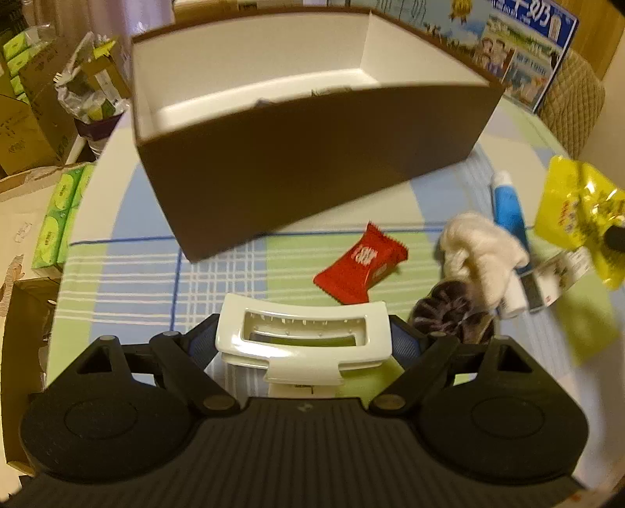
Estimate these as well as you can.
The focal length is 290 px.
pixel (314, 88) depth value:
37 cm
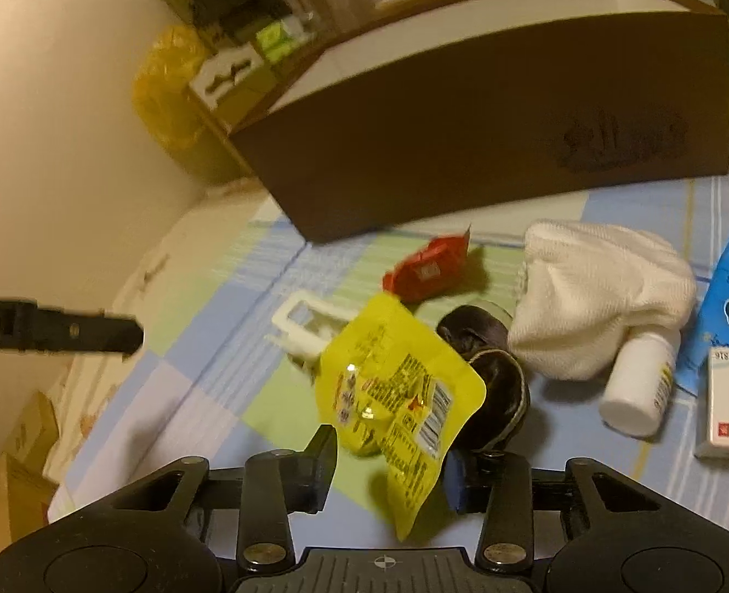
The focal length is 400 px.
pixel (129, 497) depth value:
7 cm
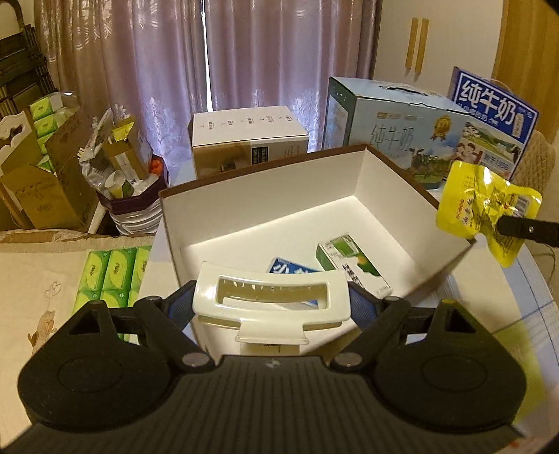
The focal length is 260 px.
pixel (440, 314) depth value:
7 cm
